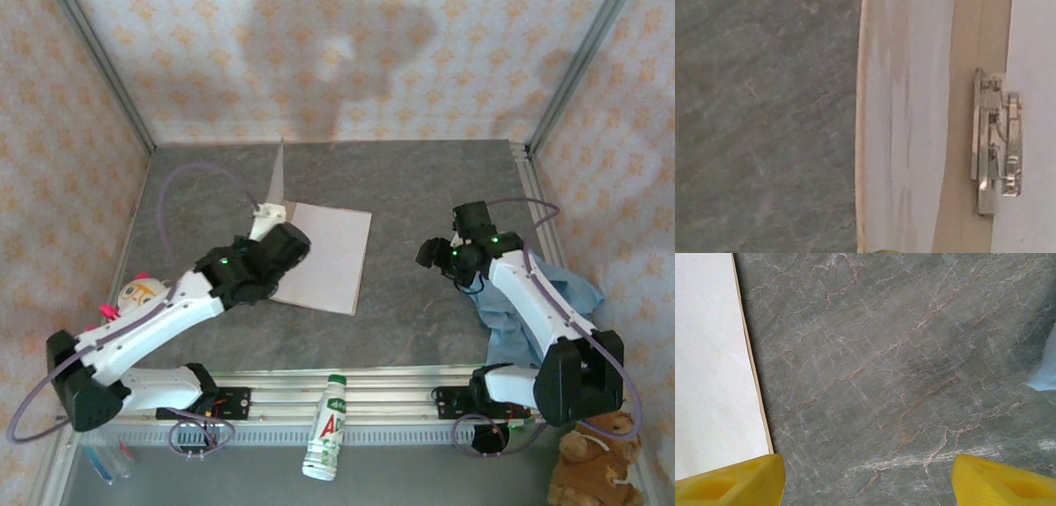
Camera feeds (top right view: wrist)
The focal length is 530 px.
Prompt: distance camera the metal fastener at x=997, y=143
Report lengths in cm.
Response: Roughly 32.7 centimeters

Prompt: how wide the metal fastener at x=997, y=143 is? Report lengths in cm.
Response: Roughly 3.0 centimeters

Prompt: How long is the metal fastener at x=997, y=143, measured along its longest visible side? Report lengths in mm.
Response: Roughly 85 millimeters

